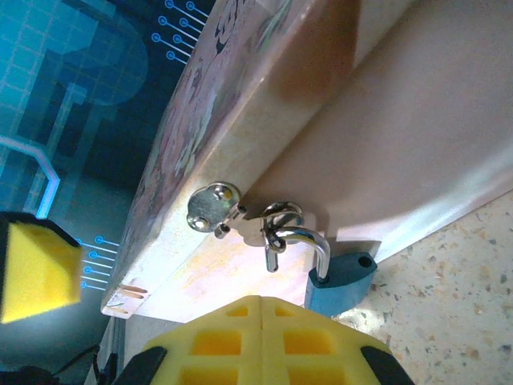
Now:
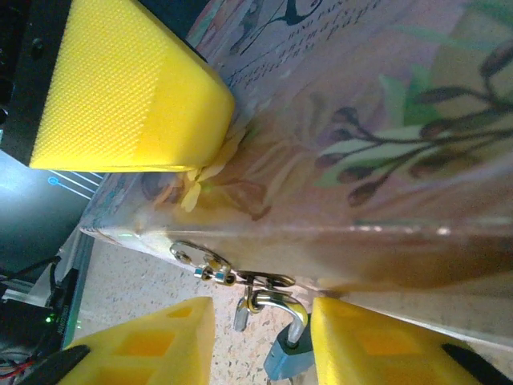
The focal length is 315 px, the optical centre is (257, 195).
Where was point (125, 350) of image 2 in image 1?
on the gripper
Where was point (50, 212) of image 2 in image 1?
[84, 313]
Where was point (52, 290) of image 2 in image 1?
[97, 378]
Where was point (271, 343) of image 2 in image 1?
hidden
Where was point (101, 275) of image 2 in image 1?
[135, 345]
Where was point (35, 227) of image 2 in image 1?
[73, 331]
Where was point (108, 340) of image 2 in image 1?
on the gripper
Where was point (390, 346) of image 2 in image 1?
on the gripper
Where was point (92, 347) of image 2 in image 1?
on the gripper
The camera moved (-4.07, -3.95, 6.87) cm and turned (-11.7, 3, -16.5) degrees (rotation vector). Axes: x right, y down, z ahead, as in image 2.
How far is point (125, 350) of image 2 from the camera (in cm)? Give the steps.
Match in image 1: it moves with the camera, so can't triangulate
Depth by eye ~ 6.7 cm
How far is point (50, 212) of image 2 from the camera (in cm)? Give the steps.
Match in image 1: (84, 313)
Lens distortion: small
With the camera's turn undone = (84, 313) rotated by (11.7, -3, 16.5) degrees = (52, 193)
Disparity in y = 193 - 212 = -19 px
Pixels from centre = 193 - 195 = -2 px
Depth = (focal length * move down - pixels from centre * move ahead) / disparity = (315 * (-3.95) - (-2) * 6.87) / (-19) = (-1244.25 - (-13.74)) / (-19) = -1230.51 / (-19) = 64.8 cm
